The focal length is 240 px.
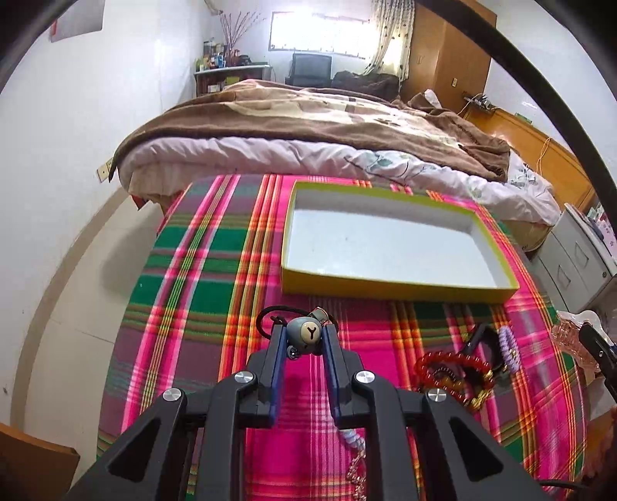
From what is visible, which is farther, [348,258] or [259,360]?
[348,258]

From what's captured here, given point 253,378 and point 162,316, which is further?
point 162,316

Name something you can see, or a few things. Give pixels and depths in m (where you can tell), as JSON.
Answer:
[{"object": "grey bear-face hair tie", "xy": [306, 333]}, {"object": "purple coil tie", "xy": [508, 348]}, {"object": "yellow-rimmed empty box", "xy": [389, 287], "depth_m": 0.194}, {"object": "red bead bracelet", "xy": [451, 366]}, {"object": "black clip", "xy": [480, 339], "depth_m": 0.174}]

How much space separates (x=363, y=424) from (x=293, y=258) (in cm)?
18.8

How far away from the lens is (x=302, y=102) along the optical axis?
0.857 m

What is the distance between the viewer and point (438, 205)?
0.293m

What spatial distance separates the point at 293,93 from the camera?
1.042 m

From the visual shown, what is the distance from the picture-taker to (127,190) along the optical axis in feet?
1.896

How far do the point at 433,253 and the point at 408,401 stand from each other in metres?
0.244

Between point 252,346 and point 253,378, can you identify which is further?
point 252,346

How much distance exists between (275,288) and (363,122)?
93.8 centimetres

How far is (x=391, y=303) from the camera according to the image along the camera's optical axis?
21.4 centimetres

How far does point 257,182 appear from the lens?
1.098ft

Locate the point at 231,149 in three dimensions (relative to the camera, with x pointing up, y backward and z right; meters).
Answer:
(0.315, -0.541, -0.193)

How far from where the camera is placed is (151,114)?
1193 mm

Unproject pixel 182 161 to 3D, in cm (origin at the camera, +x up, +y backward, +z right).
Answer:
(29.5, -53.3, -33.5)

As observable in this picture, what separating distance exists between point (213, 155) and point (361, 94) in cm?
159.7

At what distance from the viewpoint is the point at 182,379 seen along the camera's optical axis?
0.149 meters
